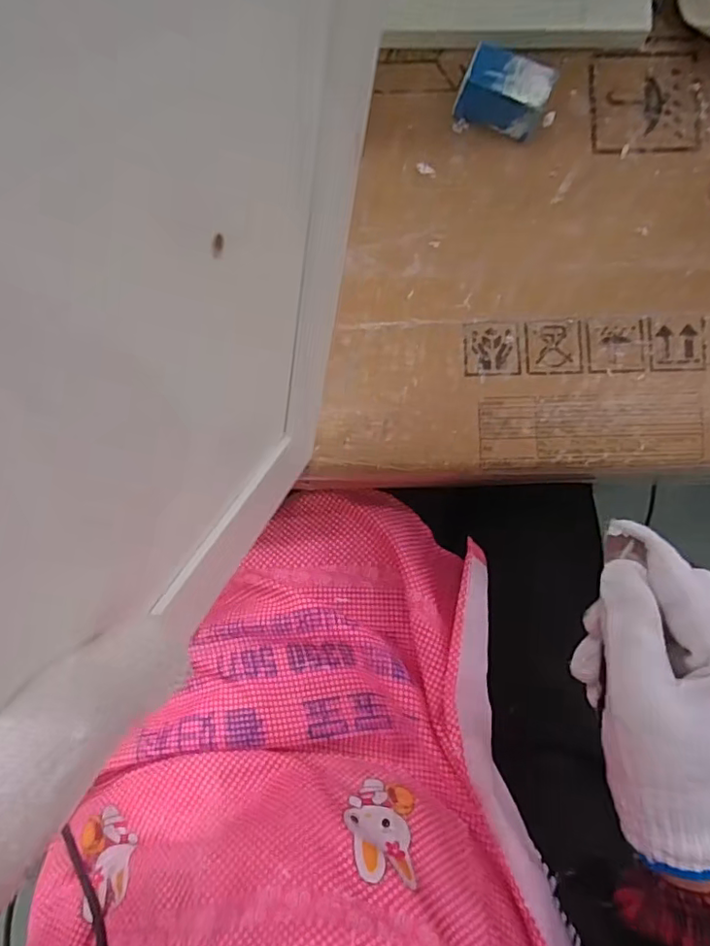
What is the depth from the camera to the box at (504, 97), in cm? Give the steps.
Opposite edges: (463, 78), (544, 110)
True span across the view ~ 5.0 cm
Span in the image = sqrt((544 - 463)**2 + (110 - 78)**2) = 87 px
Focal length ~ 560 px
Depth = focal length * true span / span in the image = 560 * 5.0 / 87 = 32.2 cm
